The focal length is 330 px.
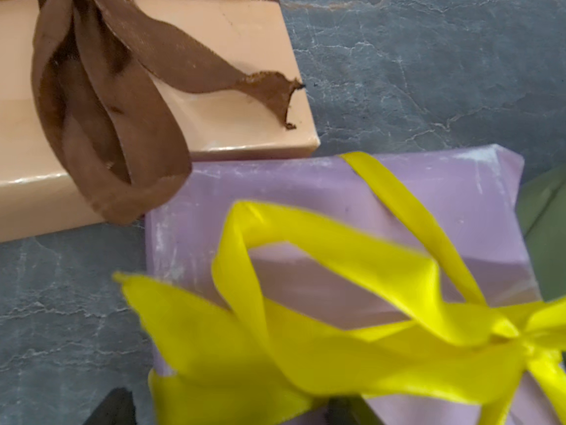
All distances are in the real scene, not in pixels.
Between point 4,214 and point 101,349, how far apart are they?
71mm

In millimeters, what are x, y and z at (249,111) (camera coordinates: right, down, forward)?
(-13, -34, 121)

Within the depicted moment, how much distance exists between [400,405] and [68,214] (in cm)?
13.7

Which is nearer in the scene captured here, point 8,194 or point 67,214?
point 8,194

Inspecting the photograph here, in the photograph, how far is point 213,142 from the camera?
0.11 metres

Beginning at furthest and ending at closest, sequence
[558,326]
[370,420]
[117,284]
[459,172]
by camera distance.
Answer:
1. [117,284]
2. [459,172]
3. [558,326]
4. [370,420]

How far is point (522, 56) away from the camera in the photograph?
0.962 ft

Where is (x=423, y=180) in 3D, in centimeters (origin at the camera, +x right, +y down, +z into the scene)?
(4.6, -1.0, 12.5)

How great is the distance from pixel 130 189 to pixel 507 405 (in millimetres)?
121

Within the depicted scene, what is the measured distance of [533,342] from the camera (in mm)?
109

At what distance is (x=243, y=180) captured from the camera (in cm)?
10.4

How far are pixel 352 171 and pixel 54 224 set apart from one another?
0.416 feet

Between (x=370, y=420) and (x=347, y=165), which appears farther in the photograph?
(x=347, y=165)

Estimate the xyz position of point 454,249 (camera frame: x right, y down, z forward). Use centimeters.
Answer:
(5.2, 1.1, 11.6)

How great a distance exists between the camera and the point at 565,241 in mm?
192

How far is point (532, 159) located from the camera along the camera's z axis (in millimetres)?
270

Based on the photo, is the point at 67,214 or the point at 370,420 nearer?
the point at 370,420

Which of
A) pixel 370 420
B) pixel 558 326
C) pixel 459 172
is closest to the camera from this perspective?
pixel 370 420

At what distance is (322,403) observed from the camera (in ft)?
0.30

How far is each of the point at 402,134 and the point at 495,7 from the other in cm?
14.8

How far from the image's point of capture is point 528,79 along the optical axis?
289 mm

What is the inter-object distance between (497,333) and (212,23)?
0.435 feet

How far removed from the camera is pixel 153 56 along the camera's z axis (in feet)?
0.36
